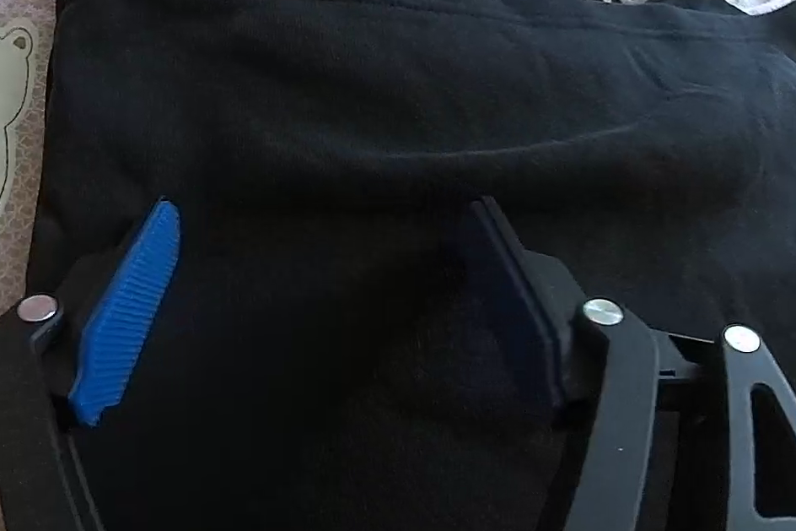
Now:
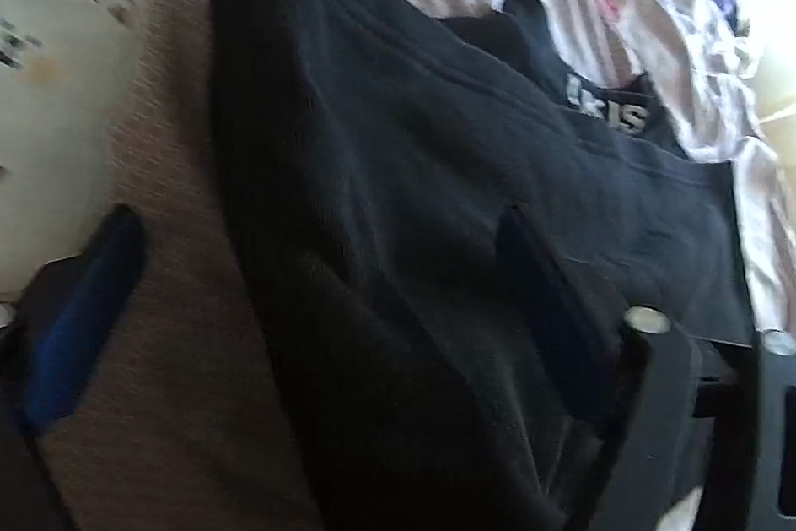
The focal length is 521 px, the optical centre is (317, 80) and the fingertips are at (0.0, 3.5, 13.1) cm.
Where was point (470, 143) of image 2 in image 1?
[323, 58]
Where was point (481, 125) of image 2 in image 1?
[342, 34]
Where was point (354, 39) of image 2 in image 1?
out of view
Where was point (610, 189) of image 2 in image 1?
[590, 63]
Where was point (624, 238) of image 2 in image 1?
[622, 112]
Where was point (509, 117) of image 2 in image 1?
[388, 17]
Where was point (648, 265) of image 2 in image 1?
[672, 132]
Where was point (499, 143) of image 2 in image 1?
[367, 47]
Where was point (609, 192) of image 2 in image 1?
[586, 67]
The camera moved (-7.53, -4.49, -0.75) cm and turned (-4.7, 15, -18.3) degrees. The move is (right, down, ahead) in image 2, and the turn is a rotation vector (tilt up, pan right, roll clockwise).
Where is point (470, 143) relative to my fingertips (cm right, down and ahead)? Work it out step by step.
In image 1: (323, 58)
Lens distortion: small
With the camera's turn undone = (323, 58) rotated by (4.7, -15, 18.3) degrees = (200, -5)
Shift in x = 200 - 470 = -270 px
Pixels from centre = 200 - 317 = -117 px
Depth = (focal length × move right - pixels from centre × move ahead) / shift = (521 × (-7.53) - (-117) × (-0.75)) / (-270) = (-3923.13 - 87.75) / (-270) = -4010.88 / (-270) = 14.9 cm
Right of the camera ≈ 4.5 cm
Down from the camera ≈ 1.9 cm
From the fingertips = (right, down, depth) - fingertips = (4.5, 1.9, 14.9) - (0.0, 3.5, 13.1) = (4.5, -1.6, 1.8) cm
Is that point where the fingertips would close? no
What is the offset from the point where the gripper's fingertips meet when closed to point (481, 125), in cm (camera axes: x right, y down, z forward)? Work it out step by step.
In image 1: (342, 34)
Lens distortion: small
With the camera's turn undone = (342, 34) rotated by (4.7, -15, 18.3) degrees = (226, -22)
Shift in x = 226 - 481 = -255 px
Pixels from centre = 226 - 317 = -91 px
Depth = (focal length × move right - pixels from centre × move ahead) / shift = (521 × (-7.53) - (-91) × (-0.75)) / (-255) = (-3923.13 - 68.25) / (-255) = -3991.38 / (-255) = 15.7 cm
Right of the camera ≈ 5.1 cm
Down from the camera ≈ 1.4 cm
From the fingertips = (right, down, depth) - fingertips = (5.1, 1.4, 15.7) - (0.0, 3.5, 13.1) = (5.1, -2.1, 2.6) cm
Is that point where the fingertips would close? no
